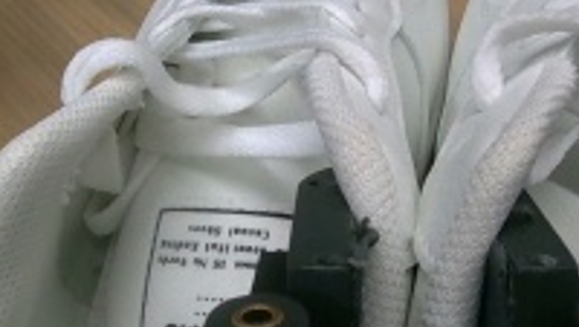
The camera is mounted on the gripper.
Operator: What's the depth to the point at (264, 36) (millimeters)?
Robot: Approx. 135 mm
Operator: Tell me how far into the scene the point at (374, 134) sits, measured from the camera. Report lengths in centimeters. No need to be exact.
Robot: Approx. 10 cm
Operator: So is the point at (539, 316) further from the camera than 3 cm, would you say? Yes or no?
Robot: Yes
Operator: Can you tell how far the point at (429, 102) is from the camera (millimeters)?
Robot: Approx. 165 mm
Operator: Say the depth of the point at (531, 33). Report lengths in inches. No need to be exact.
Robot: Approx. 5 in
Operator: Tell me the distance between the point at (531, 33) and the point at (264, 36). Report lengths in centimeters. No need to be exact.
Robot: Approx. 5 cm
